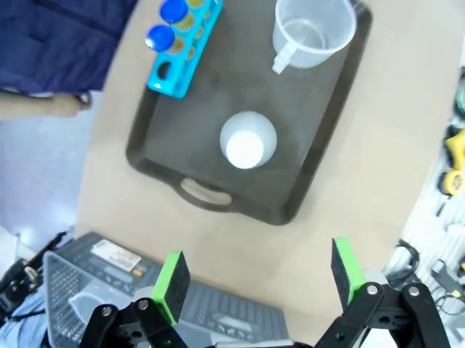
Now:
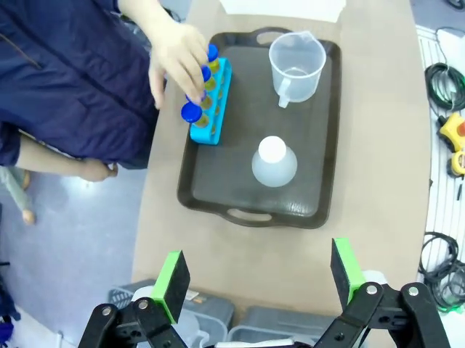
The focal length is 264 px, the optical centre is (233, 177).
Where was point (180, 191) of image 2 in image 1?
[130, 148]
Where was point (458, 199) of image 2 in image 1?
[436, 215]
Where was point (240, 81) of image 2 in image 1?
[231, 20]
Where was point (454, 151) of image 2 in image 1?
[452, 167]
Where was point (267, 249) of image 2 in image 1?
[219, 231]
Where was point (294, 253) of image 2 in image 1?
[248, 242]
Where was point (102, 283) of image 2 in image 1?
[59, 191]
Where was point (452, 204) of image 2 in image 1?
[429, 218]
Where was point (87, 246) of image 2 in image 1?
[47, 152]
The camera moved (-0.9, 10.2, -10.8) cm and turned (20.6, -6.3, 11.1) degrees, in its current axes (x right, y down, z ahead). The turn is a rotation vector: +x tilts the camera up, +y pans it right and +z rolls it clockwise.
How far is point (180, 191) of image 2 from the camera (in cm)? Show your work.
Same point in image 1: (130, 148)
Lens distortion: too large to triangulate
Depth by eye ≈ 50.2 cm
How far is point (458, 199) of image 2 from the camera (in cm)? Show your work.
Same point in image 1: (436, 215)
Lens distortion: too large to triangulate
Depth by eye ≈ 53.2 cm
